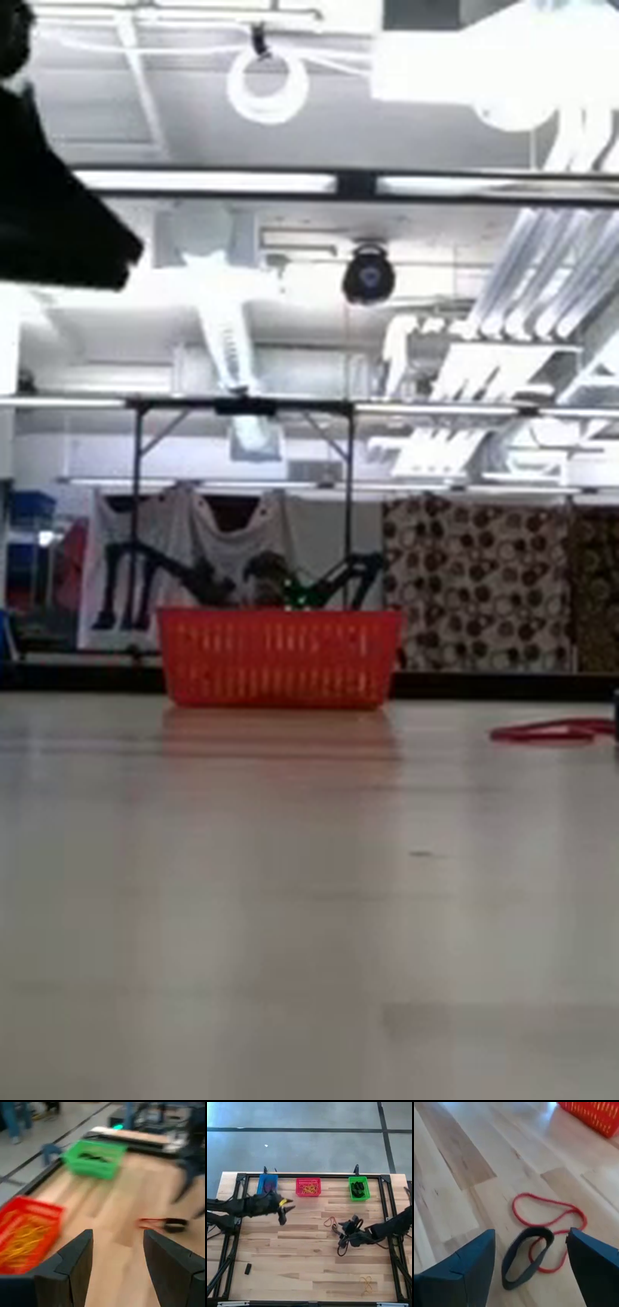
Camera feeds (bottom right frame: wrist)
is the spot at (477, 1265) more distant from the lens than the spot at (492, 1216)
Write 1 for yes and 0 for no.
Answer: 0
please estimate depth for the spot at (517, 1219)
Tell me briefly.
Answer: The spot at (517, 1219) sits about 17.6 centimetres away.
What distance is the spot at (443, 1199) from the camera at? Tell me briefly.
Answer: 18.4 centimetres, roughly.
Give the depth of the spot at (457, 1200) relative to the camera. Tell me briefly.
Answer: Looks like 18.5 centimetres.
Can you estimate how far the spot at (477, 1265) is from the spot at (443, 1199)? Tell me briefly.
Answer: That's roughly 13.3 centimetres.
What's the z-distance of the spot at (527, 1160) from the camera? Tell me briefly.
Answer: Depth: 23.2 centimetres.
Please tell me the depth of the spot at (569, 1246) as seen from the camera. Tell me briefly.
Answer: It's about 9.9 centimetres away.
